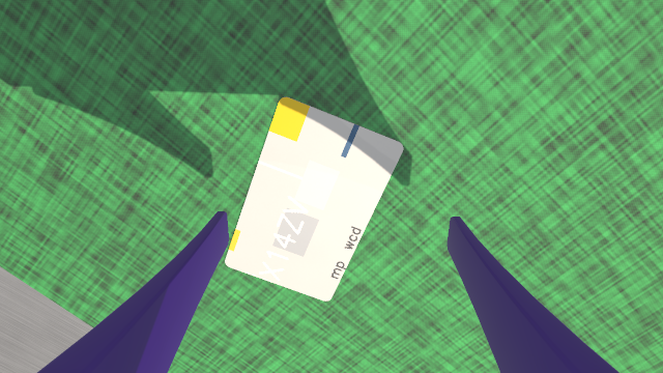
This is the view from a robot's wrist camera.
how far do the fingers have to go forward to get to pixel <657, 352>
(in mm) About 29 mm
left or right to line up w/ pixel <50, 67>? Left
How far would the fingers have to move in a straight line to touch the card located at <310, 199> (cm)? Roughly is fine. About 3 cm
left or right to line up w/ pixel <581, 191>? Right
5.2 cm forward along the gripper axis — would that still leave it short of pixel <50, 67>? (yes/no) No
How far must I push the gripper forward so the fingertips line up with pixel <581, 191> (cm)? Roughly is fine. About 3 cm
